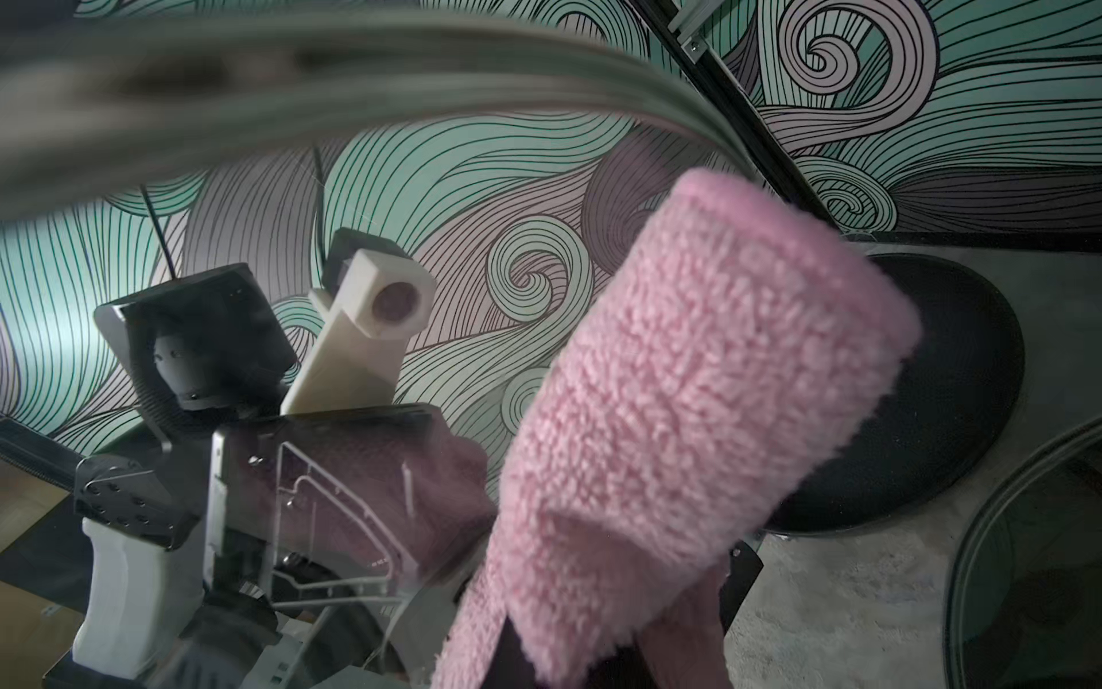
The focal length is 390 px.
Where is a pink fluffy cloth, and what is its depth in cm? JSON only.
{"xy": [725, 369], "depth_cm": 5.6}
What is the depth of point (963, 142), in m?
0.41
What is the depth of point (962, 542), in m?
0.23
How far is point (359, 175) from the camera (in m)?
0.55
